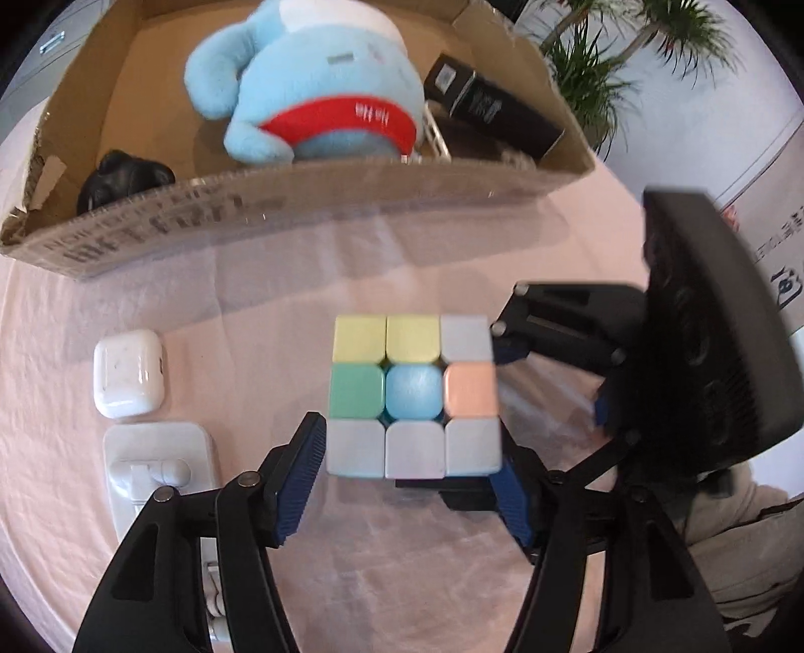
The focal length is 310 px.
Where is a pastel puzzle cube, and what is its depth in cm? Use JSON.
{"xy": [414, 407], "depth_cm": 9.4}
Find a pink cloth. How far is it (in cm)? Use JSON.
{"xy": [381, 570], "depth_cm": 11.8}
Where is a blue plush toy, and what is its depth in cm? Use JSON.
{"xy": [308, 78], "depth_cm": 10.3}
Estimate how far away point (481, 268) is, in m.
0.211
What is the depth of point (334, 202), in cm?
16.1
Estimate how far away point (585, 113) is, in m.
0.883
